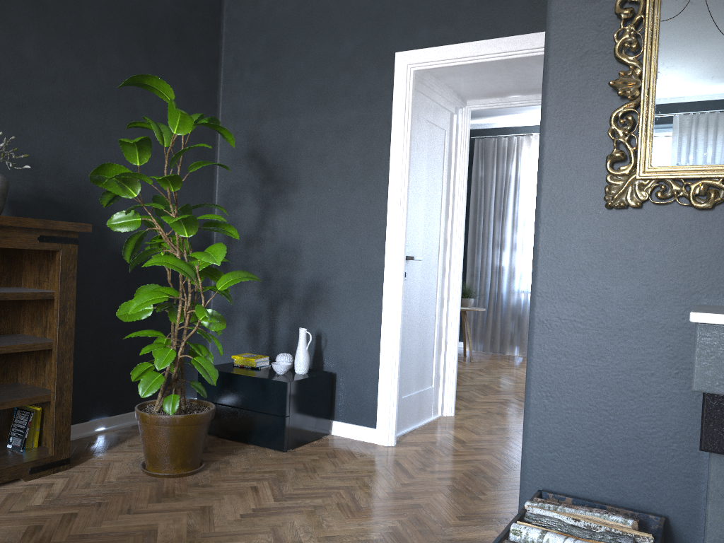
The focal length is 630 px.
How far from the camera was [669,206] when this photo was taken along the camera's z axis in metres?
1.92

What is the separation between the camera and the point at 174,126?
2956mm

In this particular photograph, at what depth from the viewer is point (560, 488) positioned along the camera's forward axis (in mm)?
2080

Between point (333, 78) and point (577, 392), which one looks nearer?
point (577, 392)

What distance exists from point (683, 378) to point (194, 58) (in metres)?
3.49

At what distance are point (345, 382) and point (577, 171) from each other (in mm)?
2170

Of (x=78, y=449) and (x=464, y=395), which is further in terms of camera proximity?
(x=464, y=395)

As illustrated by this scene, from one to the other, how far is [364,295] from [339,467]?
1.04 meters

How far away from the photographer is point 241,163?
13.9 feet

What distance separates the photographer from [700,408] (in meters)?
1.88

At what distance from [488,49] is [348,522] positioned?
2.47 metres

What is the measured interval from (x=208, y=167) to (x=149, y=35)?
2.93 ft

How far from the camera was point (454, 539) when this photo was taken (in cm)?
242

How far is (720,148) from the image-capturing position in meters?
1.84

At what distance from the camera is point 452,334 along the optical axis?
445 centimetres

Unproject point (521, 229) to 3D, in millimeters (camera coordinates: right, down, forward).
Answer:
(2002, -654, 7871)

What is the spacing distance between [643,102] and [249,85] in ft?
9.49

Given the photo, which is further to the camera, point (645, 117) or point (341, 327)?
point (341, 327)

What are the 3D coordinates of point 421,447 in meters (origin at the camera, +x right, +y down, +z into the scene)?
(0.34, 0.96, 3.65)

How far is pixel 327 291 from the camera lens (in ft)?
12.8

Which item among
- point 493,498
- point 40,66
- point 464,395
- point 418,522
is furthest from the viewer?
point 464,395

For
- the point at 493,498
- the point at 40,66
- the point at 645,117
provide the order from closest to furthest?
the point at 645,117 < the point at 493,498 < the point at 40,66

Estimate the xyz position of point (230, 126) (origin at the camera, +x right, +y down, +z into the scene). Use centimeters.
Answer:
(-90, -106, 428)
